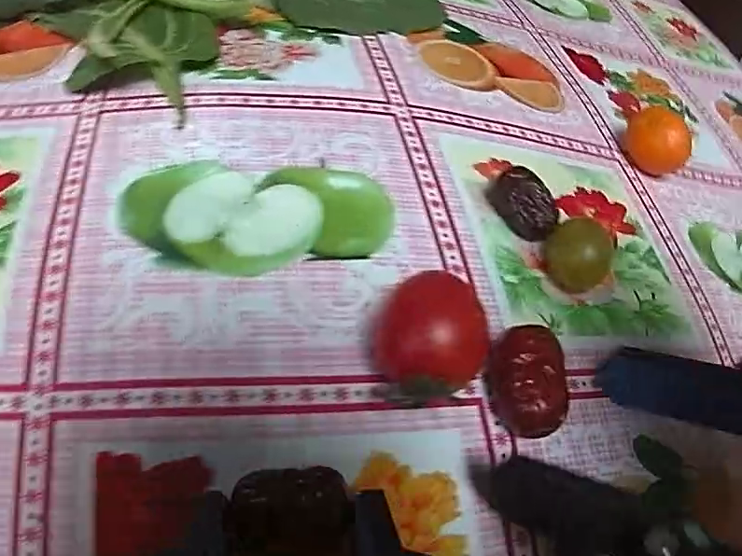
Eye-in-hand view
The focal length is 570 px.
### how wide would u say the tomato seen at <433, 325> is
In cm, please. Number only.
2.8

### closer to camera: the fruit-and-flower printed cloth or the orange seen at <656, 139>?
fruit-and-flower printed cloth

